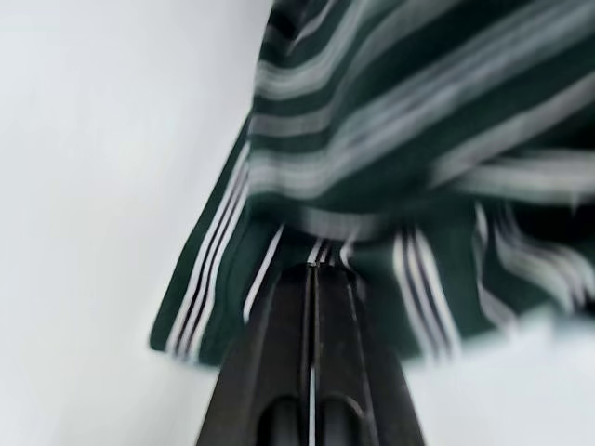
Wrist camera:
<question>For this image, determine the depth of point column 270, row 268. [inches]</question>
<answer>about 3.7 in</answer>
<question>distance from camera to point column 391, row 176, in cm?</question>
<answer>about 8.4 cm</answer>
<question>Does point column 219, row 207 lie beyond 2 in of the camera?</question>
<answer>yes</answer>
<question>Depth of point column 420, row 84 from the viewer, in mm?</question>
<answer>about 81 mm</answer>
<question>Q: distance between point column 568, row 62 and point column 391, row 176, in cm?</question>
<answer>about 5.5 cm</answer>
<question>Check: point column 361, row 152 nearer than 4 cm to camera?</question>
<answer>no</answer>
